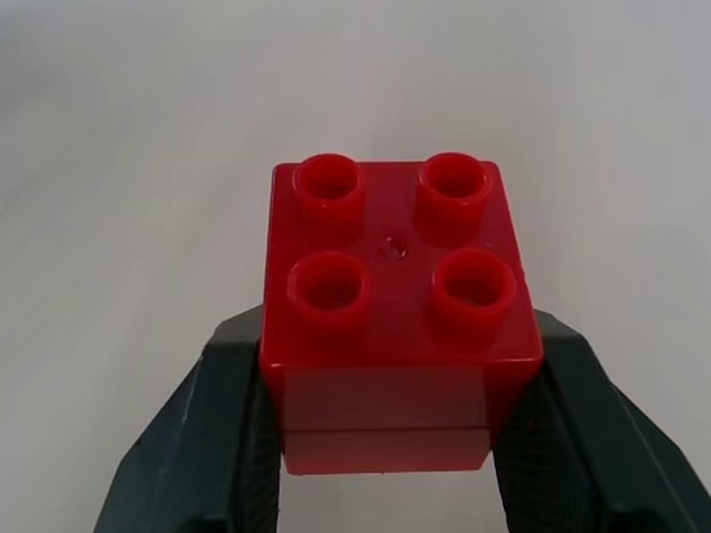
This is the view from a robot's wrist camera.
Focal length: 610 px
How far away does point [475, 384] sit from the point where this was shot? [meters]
0.071 m.
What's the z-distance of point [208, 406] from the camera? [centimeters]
6.3 cm.
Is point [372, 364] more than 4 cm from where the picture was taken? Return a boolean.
True
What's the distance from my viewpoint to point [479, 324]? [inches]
2.6 in.
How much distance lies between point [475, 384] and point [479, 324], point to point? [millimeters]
8 mm.
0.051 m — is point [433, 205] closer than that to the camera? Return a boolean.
False
